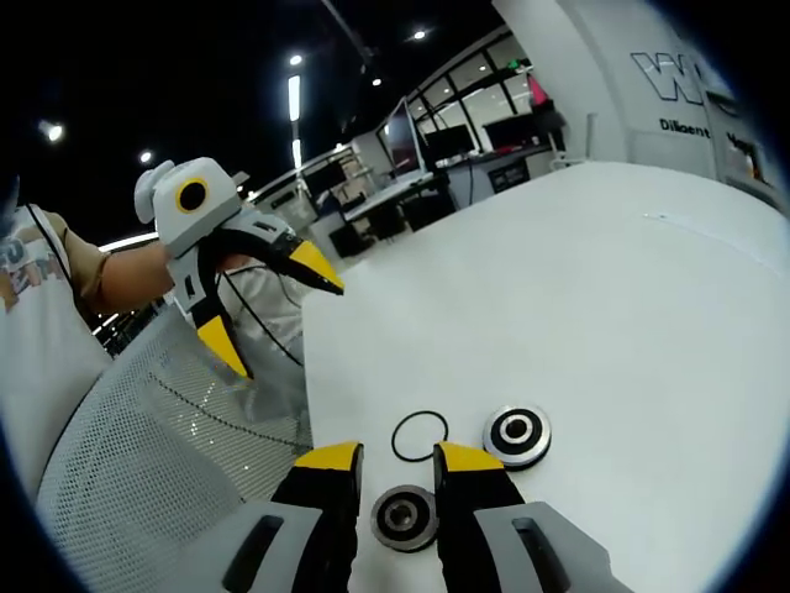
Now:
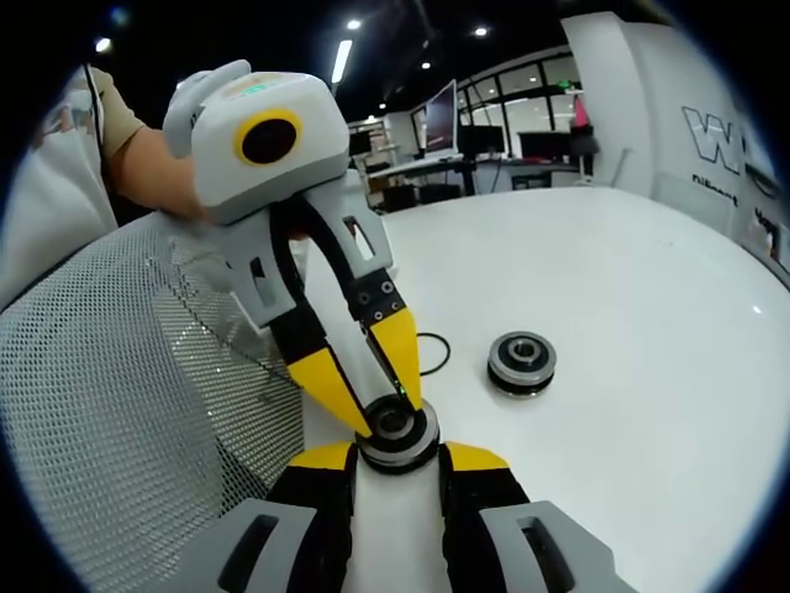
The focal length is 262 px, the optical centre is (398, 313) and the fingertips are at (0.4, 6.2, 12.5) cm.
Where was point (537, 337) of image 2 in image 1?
[530, 408]
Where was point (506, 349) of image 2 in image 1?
[498, 431]
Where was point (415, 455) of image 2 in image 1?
[423, 542]
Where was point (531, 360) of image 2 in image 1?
[525, 439]
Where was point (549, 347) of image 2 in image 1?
[543, 418]
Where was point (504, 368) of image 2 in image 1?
[499, 454]
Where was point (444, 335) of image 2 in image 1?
[440, 409]
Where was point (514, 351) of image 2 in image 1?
[506, 433]
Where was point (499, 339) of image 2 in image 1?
[491, 417]
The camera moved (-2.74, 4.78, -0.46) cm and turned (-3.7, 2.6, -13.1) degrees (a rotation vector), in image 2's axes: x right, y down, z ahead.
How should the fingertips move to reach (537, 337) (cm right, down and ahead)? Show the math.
Match in image 1: (530, 408)
Lens distortion: too large to triangulate
Estimated depth ≈ 14.6 cm
Right of the camera ≈ 8.7 cm
Down from the camera ≈ 1.5 cm
Offset = (right, down, depth) - fingertips = (8.7, 1.5, 14.6) - (0.4, 6.2, 12.5) = (8.3, -4.7, 2.1) cm
Would closing now pinch that exact spot? no
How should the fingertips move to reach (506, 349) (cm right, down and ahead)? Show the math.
Match in image 1: (498, 431)
Lens distortion: too large to triangulate
Estimated depth ≈ 14.6 cm
Right of the camera ≈ 6.5 cm
Down from the camera ≈ 2.1 cm
Offset = (right, down, depth) - fingertips = (6.5, 2.1, 14.6) - (0.4, 6.2, 12.5) = (6.1, -4.1, 2.1) cm
Would closing now pinch that exact spot? no
